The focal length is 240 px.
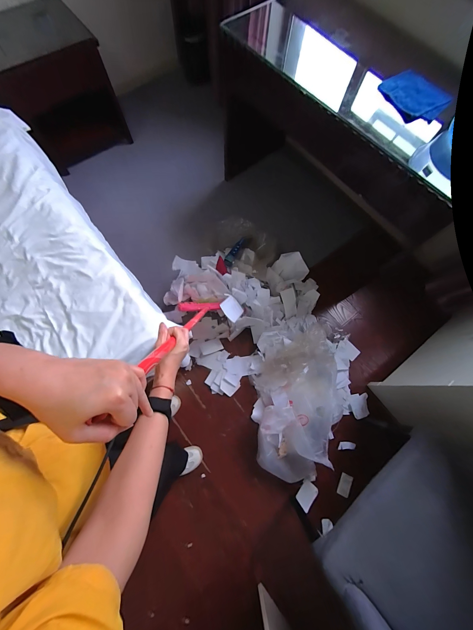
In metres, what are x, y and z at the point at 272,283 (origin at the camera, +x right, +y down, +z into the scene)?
(0.214, -0.185, 1.379)

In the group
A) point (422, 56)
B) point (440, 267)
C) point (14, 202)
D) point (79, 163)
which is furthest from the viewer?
point (79, 163)

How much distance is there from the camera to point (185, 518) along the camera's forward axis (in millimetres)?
1072

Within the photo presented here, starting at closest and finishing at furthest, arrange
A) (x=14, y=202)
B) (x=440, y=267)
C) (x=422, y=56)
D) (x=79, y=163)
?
(x=422, y=56) < (x=14, y=202) < (x=440, y=267) < (x=79, y=163)

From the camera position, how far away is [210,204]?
190.9 cm

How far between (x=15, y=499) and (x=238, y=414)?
1082 millimetres

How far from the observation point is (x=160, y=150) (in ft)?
6.104

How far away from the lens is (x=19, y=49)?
4.666ft

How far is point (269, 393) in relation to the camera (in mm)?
1200

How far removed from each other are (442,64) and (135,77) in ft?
6.671

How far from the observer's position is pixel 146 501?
0.295 metres

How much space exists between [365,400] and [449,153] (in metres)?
1.114

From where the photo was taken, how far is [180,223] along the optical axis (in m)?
2.036

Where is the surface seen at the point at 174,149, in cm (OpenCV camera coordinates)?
(-48.9, -132.3, 187.2)

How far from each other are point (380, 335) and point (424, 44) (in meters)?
1.286

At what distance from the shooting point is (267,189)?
1.667m

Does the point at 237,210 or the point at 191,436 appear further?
the point at 237,210

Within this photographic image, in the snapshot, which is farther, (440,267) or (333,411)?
(440,267)

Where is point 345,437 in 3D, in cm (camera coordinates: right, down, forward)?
(55.9, 62.7, 121.0)

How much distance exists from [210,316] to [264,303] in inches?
13.21

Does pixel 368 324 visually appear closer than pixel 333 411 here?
No

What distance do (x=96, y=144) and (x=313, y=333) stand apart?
6.631 ft

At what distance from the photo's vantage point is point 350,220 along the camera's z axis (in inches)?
54.95
